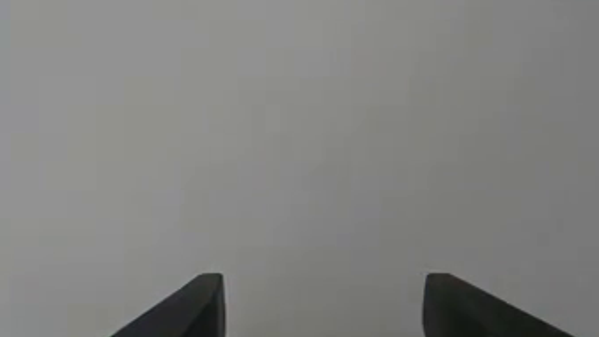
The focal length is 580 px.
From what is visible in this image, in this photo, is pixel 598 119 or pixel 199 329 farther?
pixel 598 119

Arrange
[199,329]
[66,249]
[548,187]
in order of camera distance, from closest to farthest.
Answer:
[199,329] < [66,249] < [548,187]

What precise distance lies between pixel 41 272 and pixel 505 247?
13.6 cm

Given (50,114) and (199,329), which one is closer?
(199,329)

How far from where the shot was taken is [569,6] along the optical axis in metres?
0.20

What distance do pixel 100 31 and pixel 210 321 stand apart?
121 millimetres

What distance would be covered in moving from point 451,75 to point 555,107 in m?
0.04

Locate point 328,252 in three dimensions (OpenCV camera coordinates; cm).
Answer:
(0.8, 2.5, 16.8)

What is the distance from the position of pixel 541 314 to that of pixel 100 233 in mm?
132

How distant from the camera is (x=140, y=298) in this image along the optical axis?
157 mm

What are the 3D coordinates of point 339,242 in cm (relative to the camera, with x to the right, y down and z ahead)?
(1.1, 2.2, 16.9)

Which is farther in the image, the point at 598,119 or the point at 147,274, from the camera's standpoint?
the point at 598,119

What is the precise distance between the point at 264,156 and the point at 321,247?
0.03 m

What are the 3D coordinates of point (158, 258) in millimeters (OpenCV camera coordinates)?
(-40, 26, 161)

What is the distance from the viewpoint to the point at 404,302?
16.7 centimetres

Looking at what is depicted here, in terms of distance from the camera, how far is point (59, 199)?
16.1 cm

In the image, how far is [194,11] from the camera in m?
0.18

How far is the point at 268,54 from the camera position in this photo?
0.18m

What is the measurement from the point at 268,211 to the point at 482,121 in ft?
0.24

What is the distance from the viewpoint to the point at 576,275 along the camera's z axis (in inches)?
6.96

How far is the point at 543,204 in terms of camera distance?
18.1 cm

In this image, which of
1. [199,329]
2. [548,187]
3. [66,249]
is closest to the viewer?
[199,329]

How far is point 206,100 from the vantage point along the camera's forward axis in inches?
6.91
